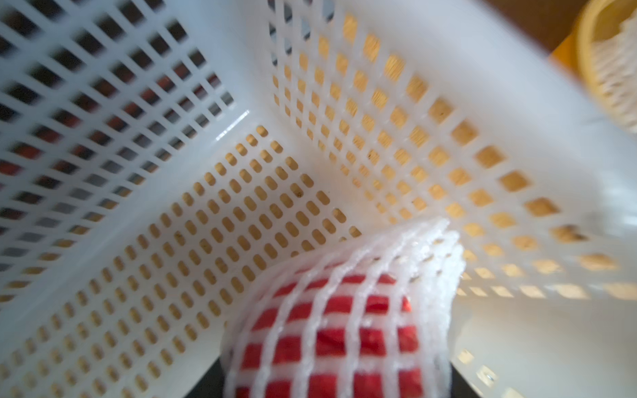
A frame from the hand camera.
Q: Which is further off, the surface at (460, 94) or the surface at (188, 331)? Reply in plain English.
A: The surface at (188, 331) is the more distant one.
Q: What is the depth value of the surface at (231, 280)? Reply in plain English.
A: Around 14.7 centimetres.
Q: depth check: the surface at (104, 278) vs the surface at (508, 139), which is farther
Reply in plain English.
A: the surface at (104, 278)
Q: Nearer to camera: the surface at (475, 168), or the surface at (91, 372)? Reply in plain English.
A: The surface at (475, 168) is the nearer one.
